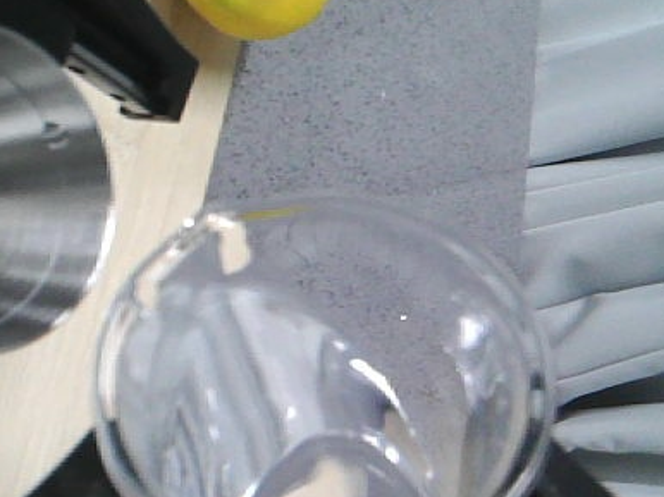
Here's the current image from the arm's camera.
pixel (102, 353) z-depth	0.099m.
3D distance between pixel (620, 24) and pixel (331, 38)	0.309m.
measured depth of pixel (303, 205)	0.113m.
distant one of pixel (365, 363), pixel (620, 24)	Pixel (620, 24).
foreground pick, pixel (356, 363) vs pixel (331, 38)	Pixel (356, 363).
depth to pixel (661, 147)	0.612m.
range pixel (303, 205) to pixel (102, 353)	0.032m.
